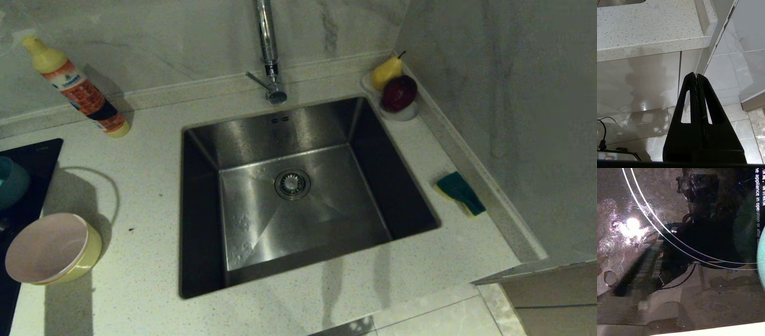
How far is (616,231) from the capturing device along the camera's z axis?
0.446 feet

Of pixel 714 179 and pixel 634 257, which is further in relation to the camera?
pixel 634 257

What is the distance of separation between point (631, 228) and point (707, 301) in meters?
0.091

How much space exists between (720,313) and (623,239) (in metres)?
0.110

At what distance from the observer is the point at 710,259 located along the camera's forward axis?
5.41 inches

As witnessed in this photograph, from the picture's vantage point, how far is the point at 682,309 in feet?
0.522

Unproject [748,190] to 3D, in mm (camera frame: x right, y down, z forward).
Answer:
(47, -43, 115)

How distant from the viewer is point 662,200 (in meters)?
0.124

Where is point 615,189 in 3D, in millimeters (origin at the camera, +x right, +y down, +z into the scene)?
(-45, -44, 124)

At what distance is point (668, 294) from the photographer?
0.154 meters

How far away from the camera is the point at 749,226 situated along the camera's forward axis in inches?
4.89

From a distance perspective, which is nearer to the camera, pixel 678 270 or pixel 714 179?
pixel 714 179

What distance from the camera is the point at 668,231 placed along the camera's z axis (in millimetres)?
132

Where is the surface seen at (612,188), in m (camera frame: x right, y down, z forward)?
(-0.047, -0.045, 0.124)

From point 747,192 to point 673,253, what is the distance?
72mm

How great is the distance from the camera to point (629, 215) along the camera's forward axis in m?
0.130

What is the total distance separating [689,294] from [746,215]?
0.273ft

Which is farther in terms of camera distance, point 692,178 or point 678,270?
point 678,270

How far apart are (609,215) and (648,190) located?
0.116 feet

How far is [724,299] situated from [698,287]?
0.028 metres

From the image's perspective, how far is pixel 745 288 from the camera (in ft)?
0.474
